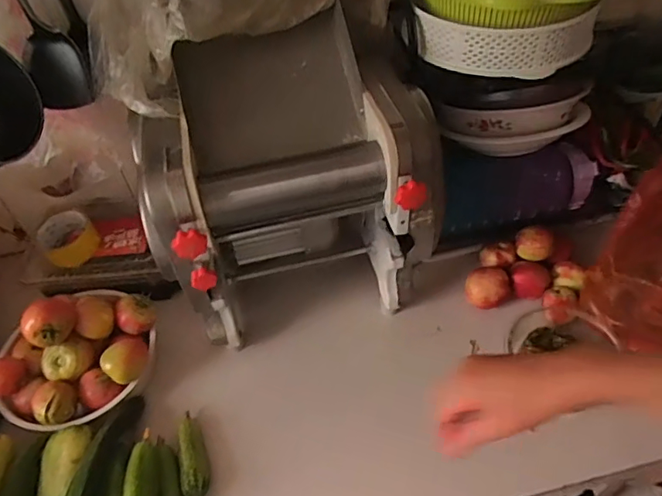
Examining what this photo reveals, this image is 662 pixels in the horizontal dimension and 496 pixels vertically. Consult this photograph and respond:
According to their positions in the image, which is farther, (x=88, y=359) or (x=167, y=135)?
(x=88, y=359)

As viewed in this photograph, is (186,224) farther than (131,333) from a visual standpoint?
No

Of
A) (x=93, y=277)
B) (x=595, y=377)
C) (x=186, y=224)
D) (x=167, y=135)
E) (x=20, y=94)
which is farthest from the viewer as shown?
(x=93, y=277)

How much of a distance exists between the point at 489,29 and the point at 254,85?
0.282 m

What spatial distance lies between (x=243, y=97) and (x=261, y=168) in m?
0.133

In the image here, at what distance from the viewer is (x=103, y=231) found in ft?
2.973

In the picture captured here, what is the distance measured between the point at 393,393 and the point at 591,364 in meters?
0.470

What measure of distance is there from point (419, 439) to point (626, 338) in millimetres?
349

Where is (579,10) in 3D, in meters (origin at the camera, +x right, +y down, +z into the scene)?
(0.275, -0.262, 0.577)

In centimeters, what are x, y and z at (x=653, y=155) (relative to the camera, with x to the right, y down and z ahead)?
(51.4, -14.7, 83.3)

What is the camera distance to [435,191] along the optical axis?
1.913 feet

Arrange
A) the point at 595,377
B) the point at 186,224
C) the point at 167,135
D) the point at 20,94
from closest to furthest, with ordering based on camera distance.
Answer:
the point at 595,377, the point at 186,224, the point at 167,135, the point at 20,94

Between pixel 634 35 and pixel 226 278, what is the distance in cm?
65.3

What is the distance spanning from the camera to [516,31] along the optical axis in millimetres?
578

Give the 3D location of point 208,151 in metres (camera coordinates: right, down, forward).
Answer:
(-0.155, -0.122, 0.652)

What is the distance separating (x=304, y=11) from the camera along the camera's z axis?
2.026ft

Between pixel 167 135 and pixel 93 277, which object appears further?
pixel 93 277

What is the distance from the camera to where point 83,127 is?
0.733m

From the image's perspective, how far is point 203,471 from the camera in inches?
24.21

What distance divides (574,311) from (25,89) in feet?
2.581

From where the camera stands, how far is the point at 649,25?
27.97 inches

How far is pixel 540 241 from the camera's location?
75.4 cm

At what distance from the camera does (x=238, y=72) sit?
623mm
